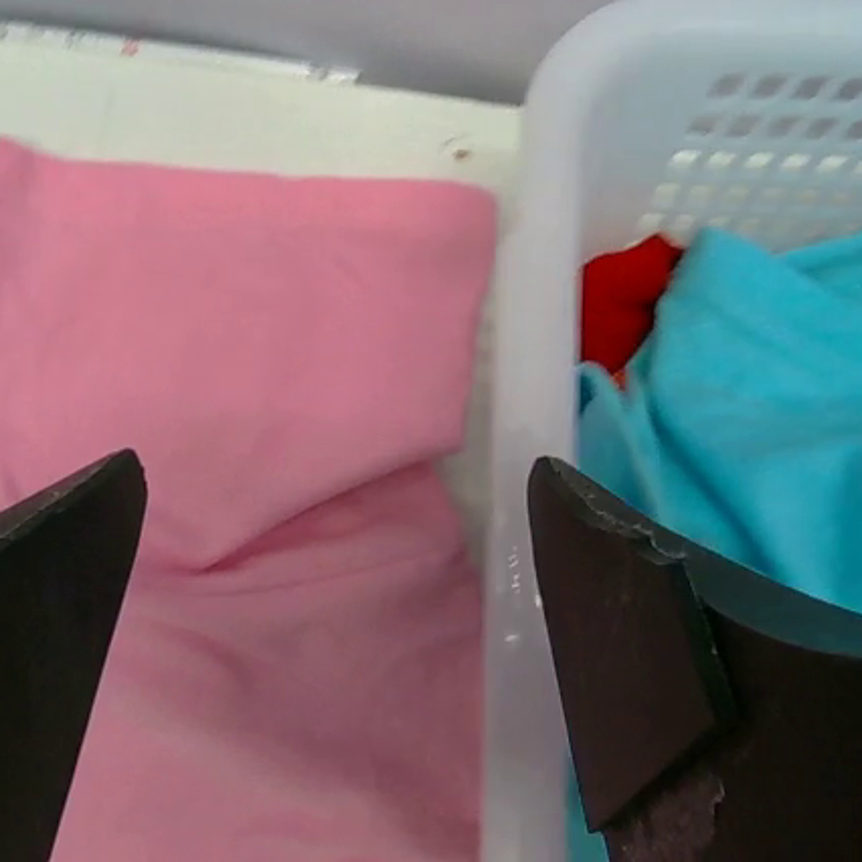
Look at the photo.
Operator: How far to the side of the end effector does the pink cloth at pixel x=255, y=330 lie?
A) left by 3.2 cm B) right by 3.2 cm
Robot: A
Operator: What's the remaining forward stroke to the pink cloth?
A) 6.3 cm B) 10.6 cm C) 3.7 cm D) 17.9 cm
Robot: B
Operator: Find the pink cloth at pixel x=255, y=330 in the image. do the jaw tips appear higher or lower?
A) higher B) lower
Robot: B
